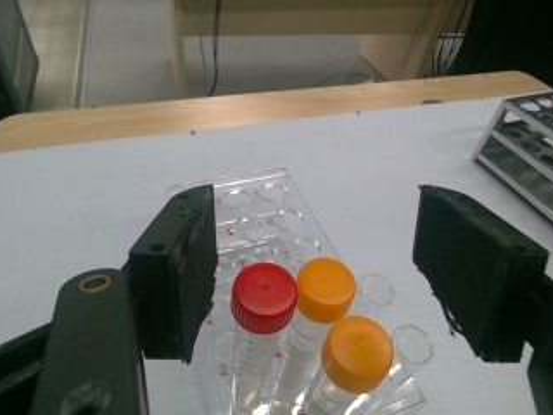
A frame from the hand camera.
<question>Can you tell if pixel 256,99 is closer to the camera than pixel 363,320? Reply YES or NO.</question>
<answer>NO</answer>
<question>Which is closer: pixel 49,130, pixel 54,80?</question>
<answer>From the camera's viewpoint, the closer of pixel 49,130 and pixel 54,80 is pixel 49,130.</answer>
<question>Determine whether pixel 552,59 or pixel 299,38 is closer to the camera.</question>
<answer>Of the two, pixel 552,59 and pixel 299,38, the one nearest the camera is pixel 552,59.</answer>
